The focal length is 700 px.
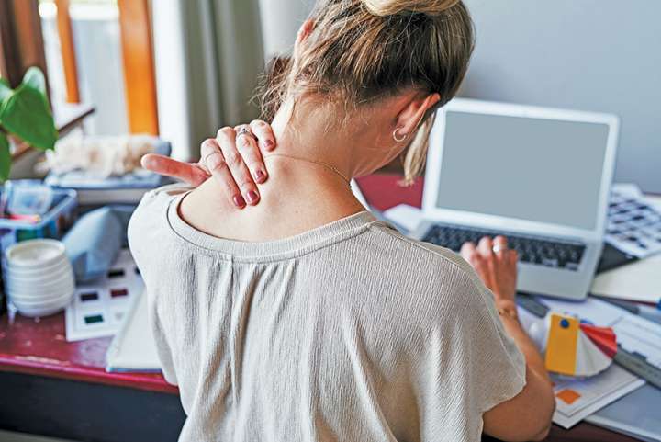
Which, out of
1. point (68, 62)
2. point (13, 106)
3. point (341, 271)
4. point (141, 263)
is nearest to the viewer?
point (341, 271)

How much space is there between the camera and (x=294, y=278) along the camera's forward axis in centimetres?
73

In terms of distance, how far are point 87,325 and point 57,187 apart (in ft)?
1.33

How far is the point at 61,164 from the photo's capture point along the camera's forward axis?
5.07ft

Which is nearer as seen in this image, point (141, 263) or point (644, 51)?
point (141, 263)

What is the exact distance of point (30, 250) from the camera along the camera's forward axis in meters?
1.26

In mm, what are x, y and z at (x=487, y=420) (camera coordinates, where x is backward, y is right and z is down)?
(-903, 201, 256)

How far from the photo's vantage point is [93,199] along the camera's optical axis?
149 cm

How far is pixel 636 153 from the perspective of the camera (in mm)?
2697

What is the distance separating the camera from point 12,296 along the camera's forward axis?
47.9 inches

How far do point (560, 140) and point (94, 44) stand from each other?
1.88 metres

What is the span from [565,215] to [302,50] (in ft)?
2.76

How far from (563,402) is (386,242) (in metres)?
0.47

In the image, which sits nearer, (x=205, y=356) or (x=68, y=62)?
(x=205, y=356)

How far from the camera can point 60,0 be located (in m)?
2.27

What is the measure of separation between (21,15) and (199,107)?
0.62 m

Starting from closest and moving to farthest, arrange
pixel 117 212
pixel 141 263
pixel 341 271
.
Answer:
pixel 341 271
pixel 141 263
pixel 117 212

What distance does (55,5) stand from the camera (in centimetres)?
228

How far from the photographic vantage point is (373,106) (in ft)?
2.54

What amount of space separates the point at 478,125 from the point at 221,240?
2.78ft

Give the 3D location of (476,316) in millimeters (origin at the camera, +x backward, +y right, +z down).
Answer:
(-737, 153, 100)

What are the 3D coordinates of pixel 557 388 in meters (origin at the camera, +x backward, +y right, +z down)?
(-1.05, 0.34, 0.25)

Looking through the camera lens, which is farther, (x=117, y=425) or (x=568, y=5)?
(x=568, y=5)
